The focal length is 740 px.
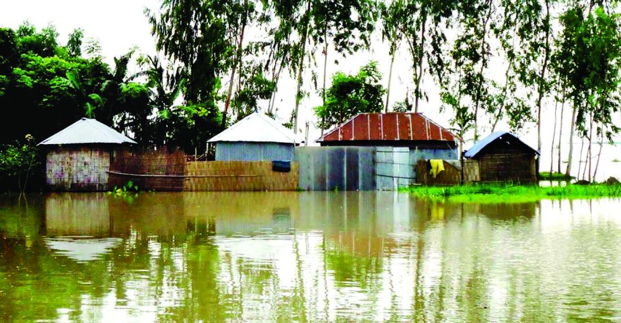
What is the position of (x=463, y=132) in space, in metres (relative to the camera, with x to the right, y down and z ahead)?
(9.40, -1.79, 45.66)

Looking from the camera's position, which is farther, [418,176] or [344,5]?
[344,5]

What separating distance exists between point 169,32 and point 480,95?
57.5ft

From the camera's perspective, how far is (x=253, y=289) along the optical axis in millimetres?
7055

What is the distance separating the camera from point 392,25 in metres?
38.7

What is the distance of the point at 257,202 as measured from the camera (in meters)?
20.5

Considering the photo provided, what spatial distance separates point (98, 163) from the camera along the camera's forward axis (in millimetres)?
27438

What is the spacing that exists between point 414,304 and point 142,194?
2007cm

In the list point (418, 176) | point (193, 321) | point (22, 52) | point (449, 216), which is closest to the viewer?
point (193, 321)

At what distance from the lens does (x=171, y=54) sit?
36719 millimetres

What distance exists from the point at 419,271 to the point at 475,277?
0.64 meters

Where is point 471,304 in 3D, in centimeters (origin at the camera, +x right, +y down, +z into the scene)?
(137, 121, 633)

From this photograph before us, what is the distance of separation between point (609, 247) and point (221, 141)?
66.2 ft

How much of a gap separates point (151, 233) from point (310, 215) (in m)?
4.39

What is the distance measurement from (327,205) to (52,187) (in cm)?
1306

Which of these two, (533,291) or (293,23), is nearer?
(533,291)

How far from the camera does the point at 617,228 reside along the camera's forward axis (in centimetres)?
1242

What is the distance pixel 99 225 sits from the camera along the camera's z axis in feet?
44.9

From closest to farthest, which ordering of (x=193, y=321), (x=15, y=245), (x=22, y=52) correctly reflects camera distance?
(x=193, y=321), (x=15, y=245), (x=22, y=52)

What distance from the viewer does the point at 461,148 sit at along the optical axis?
2670 centimetres

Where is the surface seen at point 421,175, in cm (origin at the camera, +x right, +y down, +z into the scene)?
(420, 52, 2820)

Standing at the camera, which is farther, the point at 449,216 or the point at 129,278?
the point at 449,216

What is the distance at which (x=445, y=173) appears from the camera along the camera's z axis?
27.5 meters
